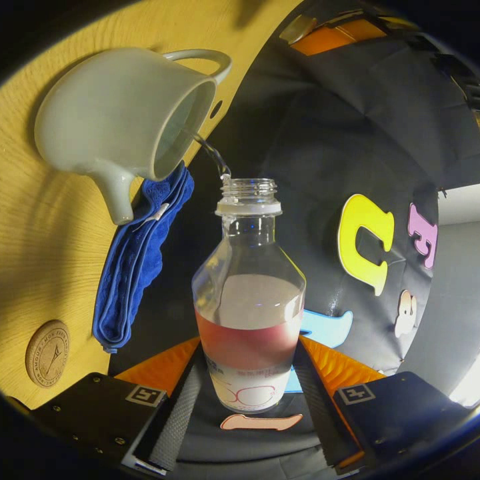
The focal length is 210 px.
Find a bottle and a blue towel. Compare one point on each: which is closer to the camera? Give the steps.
Bottle: pixel (249, 282), depth: about 8.9 cm
Blue towel: pixel (133, 261), depth: about 24.3 cm
Comparison: 8.9 < 24.3
Answer: bottle
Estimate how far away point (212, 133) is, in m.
0.564
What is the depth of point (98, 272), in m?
0.222
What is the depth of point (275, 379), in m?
0.103
